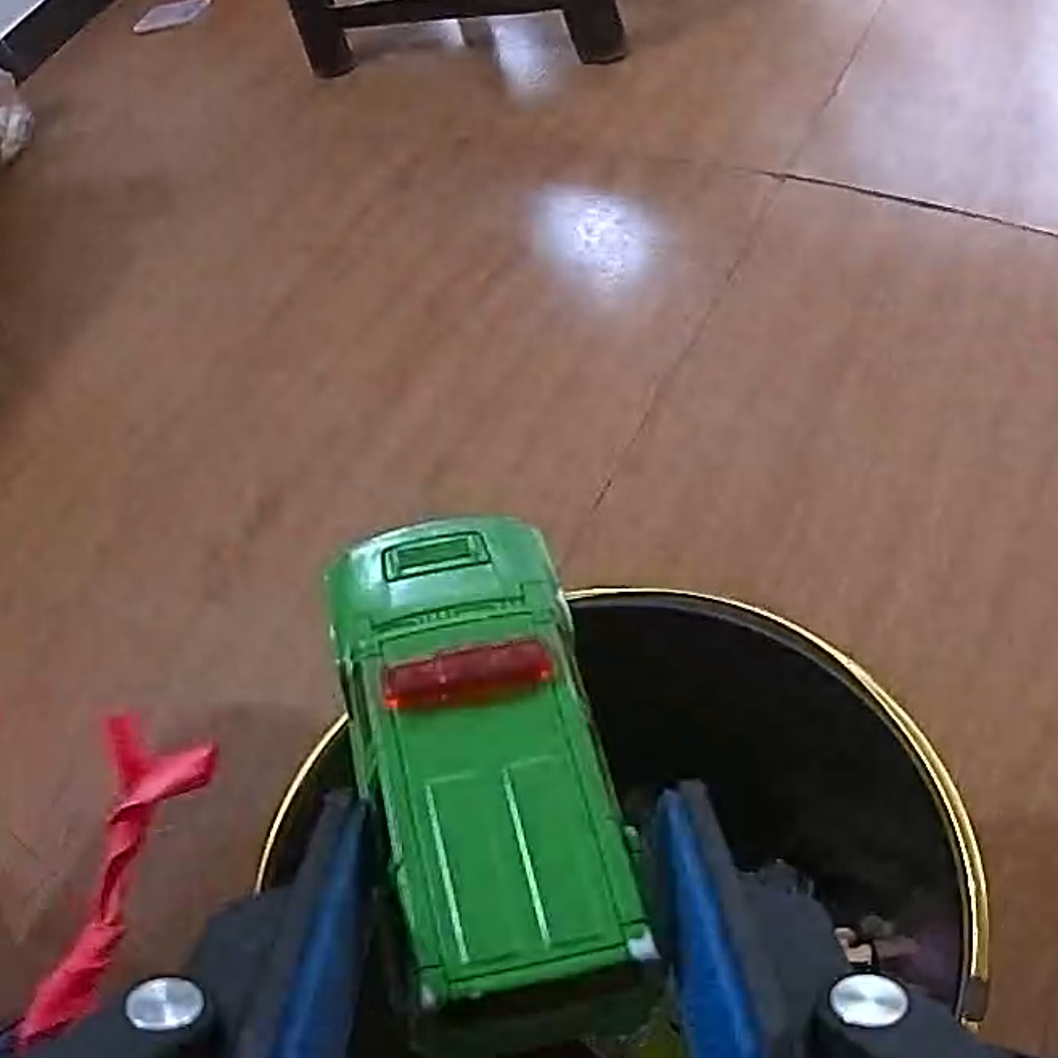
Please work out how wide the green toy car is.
28 mm
